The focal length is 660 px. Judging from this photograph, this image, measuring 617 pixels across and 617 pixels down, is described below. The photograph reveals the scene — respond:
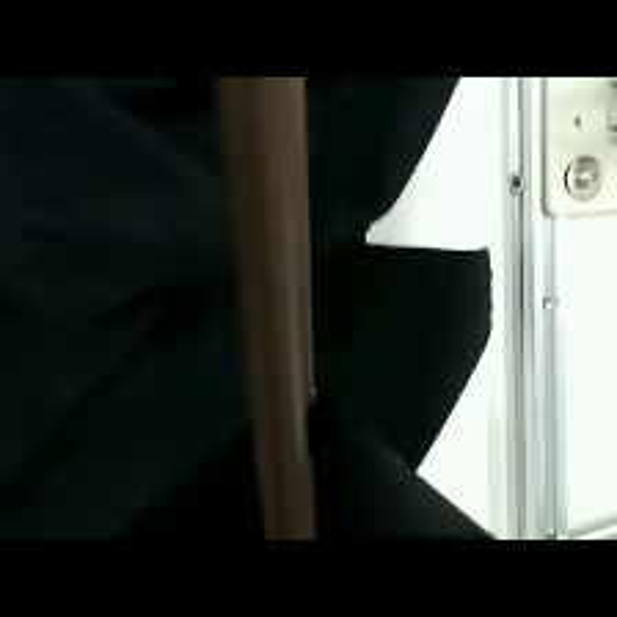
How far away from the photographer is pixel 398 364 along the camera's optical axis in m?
0.256

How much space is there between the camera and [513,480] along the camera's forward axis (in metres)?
0.326

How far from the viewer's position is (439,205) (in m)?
0.287

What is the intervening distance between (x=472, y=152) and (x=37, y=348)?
0.197 meters

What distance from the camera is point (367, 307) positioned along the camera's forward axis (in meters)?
0.251

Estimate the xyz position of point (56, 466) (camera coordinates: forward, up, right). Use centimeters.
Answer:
(23.4, -5.2, -8.1)

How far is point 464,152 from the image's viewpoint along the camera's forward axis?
0.289m

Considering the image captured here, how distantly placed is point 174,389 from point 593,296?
216 mm

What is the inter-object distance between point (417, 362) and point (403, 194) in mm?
73

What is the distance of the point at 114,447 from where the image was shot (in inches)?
9.47

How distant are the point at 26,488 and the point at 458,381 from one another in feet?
0.548

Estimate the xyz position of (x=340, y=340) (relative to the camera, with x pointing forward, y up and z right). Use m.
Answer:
(0.250, -0.008, 0.020)

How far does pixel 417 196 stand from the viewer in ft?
0.927

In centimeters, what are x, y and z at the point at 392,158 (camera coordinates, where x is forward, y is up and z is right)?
(26.9, 6.5, 4.3)

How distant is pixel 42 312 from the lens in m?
0.224

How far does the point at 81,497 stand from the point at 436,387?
14.0 centimetres

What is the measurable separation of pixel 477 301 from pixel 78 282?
15.1 centimetres

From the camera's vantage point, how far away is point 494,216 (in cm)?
29.9
